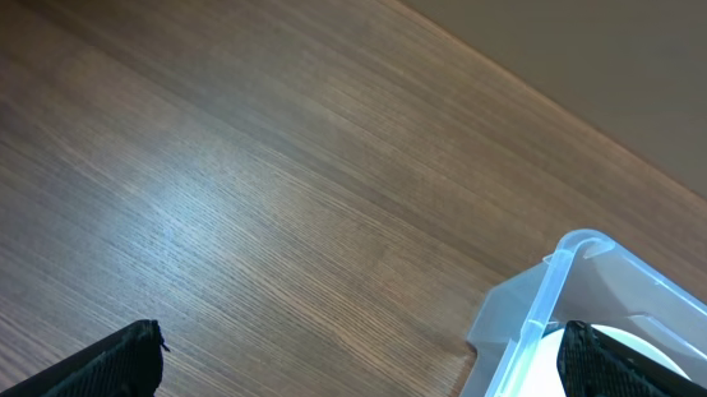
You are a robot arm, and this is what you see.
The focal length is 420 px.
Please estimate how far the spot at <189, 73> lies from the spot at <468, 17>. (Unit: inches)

It's about 12.4 inches.

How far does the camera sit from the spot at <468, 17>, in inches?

Looks like 18.5 inches.

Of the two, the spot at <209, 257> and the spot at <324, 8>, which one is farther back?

The spot at <324, 8> is the farther one.

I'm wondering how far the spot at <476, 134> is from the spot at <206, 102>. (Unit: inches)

Looks like 11.4 inches.

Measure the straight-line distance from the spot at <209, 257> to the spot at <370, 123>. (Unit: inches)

roughly 8.2 inches

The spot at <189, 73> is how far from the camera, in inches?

The depth is 16.6 inches.

